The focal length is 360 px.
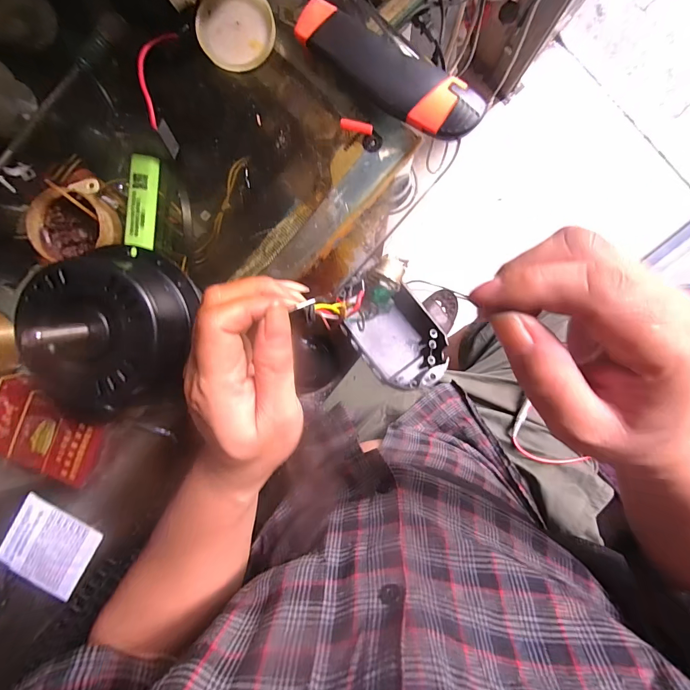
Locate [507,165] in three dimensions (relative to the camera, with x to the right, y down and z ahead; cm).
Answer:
(48.6, -53.7, 103.0)

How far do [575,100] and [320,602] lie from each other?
4.410 feet

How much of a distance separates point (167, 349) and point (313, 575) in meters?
0.18

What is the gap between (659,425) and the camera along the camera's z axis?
0.474 ft

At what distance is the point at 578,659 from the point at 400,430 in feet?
0.88

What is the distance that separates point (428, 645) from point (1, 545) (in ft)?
1.17

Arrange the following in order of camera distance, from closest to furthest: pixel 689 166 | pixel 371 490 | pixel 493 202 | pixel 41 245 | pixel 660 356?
pixel 660 356 → pixel 41 245 → pixel 371 490 → pixel 493 202 → pixel 689 166

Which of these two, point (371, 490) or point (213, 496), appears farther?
point (371, 490)

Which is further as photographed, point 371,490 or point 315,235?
point 371,490

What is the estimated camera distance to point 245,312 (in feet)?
0.66

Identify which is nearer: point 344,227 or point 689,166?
point 344,227

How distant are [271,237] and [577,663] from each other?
342mm

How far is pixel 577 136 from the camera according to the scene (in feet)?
3.31

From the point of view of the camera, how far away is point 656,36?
1093 millimetres

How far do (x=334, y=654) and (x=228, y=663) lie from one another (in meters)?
0.06

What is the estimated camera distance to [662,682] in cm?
20.3

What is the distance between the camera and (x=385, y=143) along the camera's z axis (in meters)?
0.27

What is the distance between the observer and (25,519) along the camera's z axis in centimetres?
32.5

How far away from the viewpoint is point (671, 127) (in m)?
1.14

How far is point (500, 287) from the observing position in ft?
0.47

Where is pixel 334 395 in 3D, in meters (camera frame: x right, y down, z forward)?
(-0.016, 0.080, 0.596)

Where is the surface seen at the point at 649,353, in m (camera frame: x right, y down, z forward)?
(0.112, 0.003, 0.128)

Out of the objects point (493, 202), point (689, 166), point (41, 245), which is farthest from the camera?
point (689, 166)
